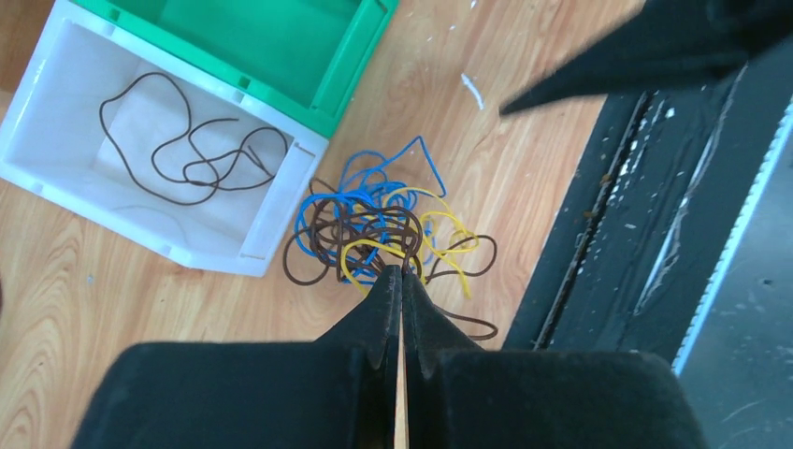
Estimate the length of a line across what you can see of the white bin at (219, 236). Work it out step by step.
Real size ≈ 11.8 cm
Opposite edges: (114, 230), (195, 67)
Apparent size = √((195 − 114)² + (230 − 67)²) = 182 px
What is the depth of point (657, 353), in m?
0.368
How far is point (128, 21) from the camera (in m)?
0.251
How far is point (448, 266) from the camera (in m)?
0.357
